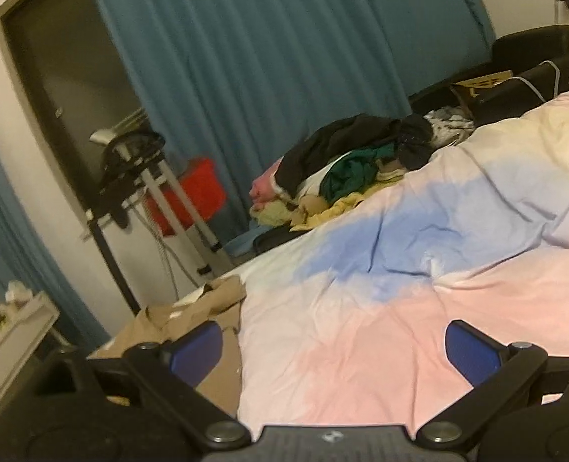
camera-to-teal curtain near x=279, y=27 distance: 1.47m
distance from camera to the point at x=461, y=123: 1.30m
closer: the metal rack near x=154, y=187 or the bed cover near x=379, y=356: The bed cover
